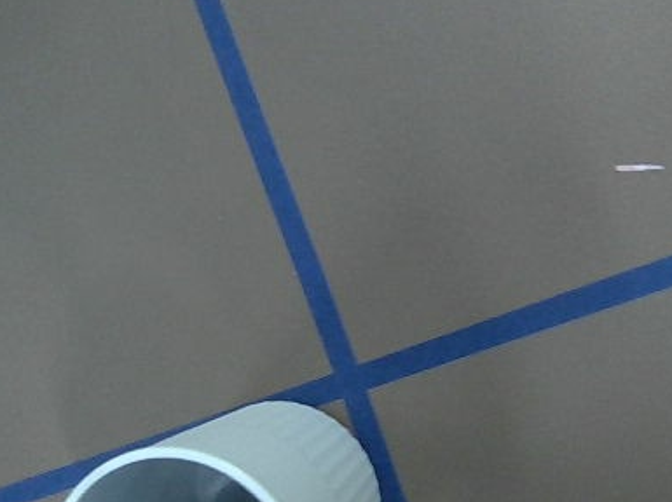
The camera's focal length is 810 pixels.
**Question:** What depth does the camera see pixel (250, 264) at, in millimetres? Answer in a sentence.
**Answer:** It's roughly 311 millimeters from the lens.

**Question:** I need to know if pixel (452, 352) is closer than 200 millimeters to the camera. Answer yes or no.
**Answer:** no

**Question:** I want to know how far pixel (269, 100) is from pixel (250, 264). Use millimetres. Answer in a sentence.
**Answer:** I get 63 millimeters.

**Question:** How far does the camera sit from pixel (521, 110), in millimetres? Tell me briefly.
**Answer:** Roughly 288 millimeters from the viewpoint.

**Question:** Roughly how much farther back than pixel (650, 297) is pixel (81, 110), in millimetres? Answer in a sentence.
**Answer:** That's about 51 millimeters.

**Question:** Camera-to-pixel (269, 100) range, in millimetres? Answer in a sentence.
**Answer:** That's 310 millimeters.

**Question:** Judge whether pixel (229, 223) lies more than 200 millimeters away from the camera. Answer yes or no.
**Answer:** yes

